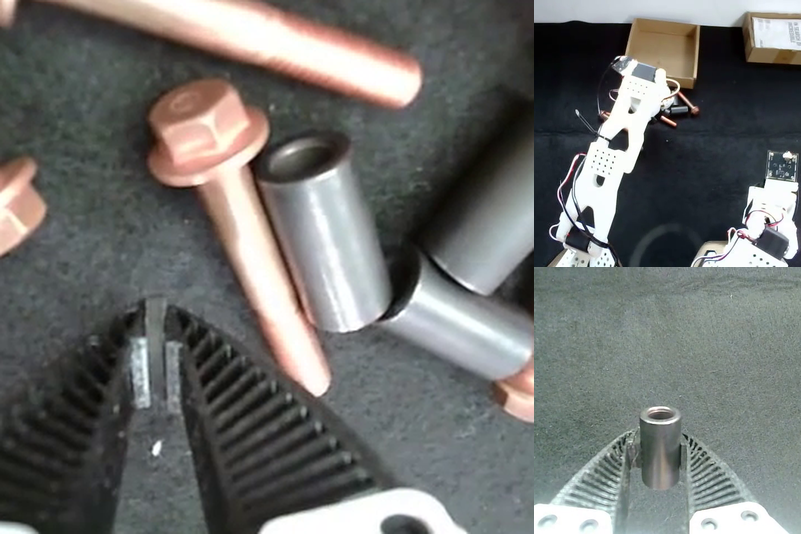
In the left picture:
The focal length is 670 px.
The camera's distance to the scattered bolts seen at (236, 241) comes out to 14.5 centimetres.
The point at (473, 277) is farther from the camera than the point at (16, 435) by 6.5 centimetres.
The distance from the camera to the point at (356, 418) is 20.2 centimetres.
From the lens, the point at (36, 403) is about 10.0 centimetres away.
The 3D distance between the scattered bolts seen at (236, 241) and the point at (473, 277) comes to 5.6 centimetres.
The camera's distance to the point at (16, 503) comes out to 8.4 centimetres.
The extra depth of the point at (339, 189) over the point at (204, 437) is 3.4 centimetres.
